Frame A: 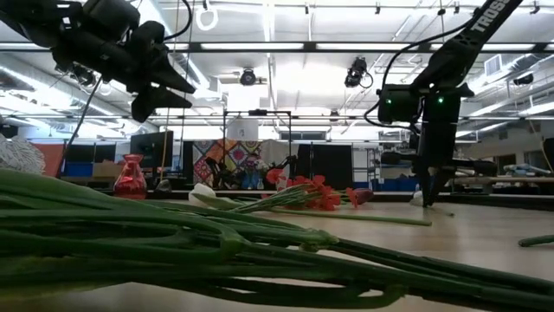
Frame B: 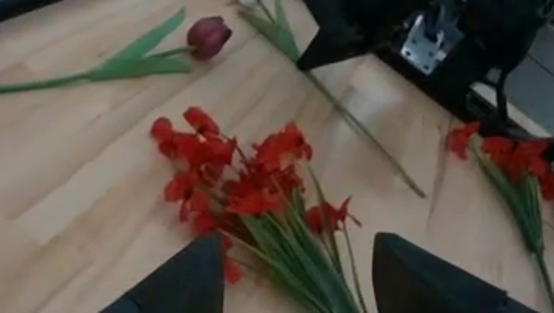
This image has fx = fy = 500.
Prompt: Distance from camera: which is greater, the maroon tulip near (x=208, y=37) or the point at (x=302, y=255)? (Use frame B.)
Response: the maroon tulip near (x=208, y=37)

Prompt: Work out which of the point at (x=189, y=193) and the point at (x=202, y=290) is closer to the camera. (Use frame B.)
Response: the point at (x=202, y=290)

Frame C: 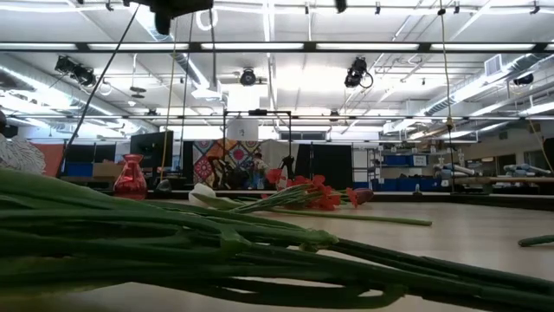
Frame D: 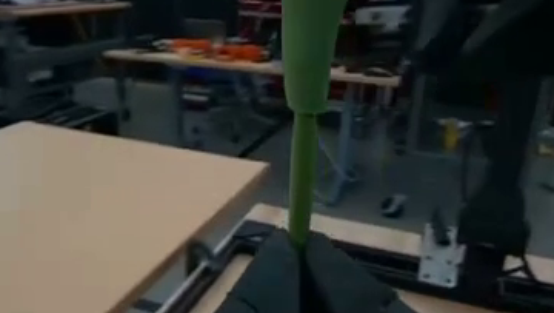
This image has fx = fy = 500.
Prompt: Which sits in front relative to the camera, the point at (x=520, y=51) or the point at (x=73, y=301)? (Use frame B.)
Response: the point at (x=73, y=301)

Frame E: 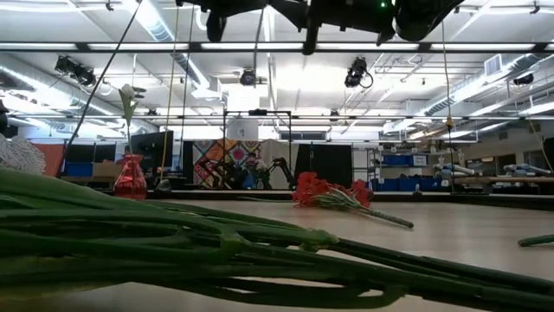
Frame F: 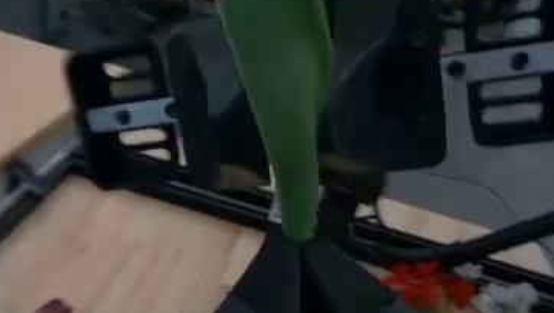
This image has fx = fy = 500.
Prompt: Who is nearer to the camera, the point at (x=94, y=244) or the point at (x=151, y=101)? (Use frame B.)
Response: the point at (x=94, y=244)

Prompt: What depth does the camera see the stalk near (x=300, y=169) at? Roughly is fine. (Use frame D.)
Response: 91 mm

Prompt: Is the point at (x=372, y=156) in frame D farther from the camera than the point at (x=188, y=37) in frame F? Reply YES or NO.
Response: YES

